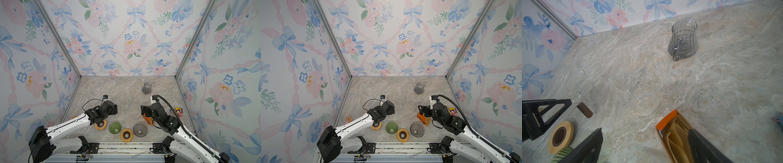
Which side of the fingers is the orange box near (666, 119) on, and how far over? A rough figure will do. 41 mm to the right
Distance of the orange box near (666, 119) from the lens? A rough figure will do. 177 mm
